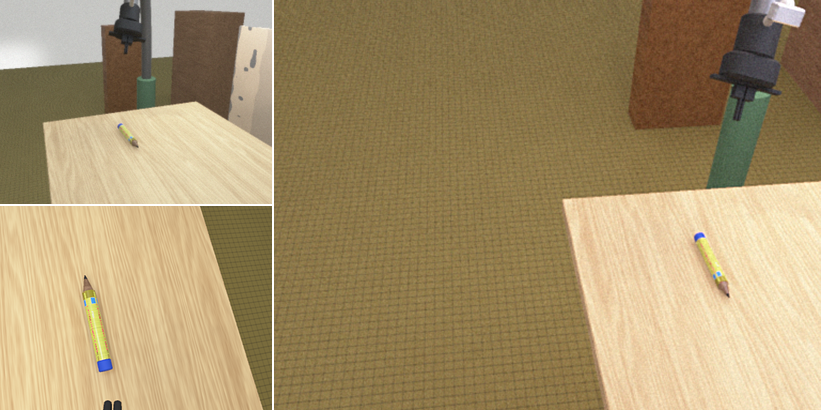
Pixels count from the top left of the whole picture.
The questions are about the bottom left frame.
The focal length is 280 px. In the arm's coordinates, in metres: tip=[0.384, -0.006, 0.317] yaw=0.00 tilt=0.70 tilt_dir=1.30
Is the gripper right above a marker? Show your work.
Marker: at (96, 327)
Going straight down, the gripper lands at: (85, 406)
Gap right in the picture ≈ 0.009 m
Gap up in the picture ≈ 0.101 m
Picture right, in the arm's axes = (cos(yaw), sin(yaw)) = (cos(0.00), sin(0.00)) = (1.000, 0.000)
Picture up, in the arm's axes = (-sin(yaw), cos(yaw)) = (0.000, 1.000)
Move = gap right × picture right + gap up × picture up = 0.009 × (1.000, 0.000) + 0.101 × (0.000, 1.000) = (0.009, 0.101) m
New position = tip + move = (0.384, -0.006) + (0.009, 0.101) = (0.393, 0.095) m
Length of the move = √(0.009² + 0.101²) = 0.101 m
Lined up (within 0.02 m)? 0.101 ≥ 0.02, so no
